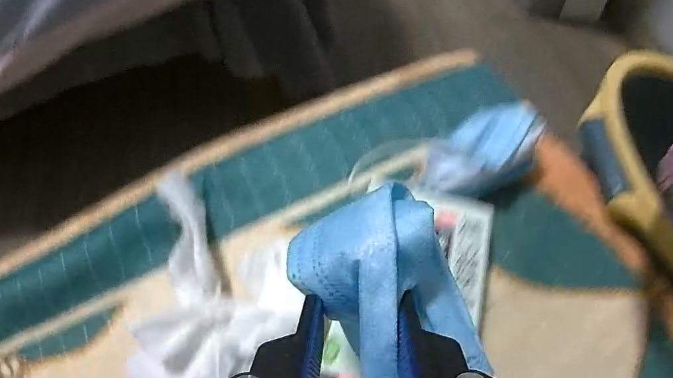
Input: Nearer to camera: the blue face mask at (x=487, y=153), or the blue cloth at (x=377, y=249)?
A: the blue face mask
B: the blue cloth
Output: B: the blue cloth
Input: how wide would u say the blue face mask at (x=487, y=153) is
A: 0.04 m
B: 0.09 m
C: 0.02 m
Output: A: 0.04 m
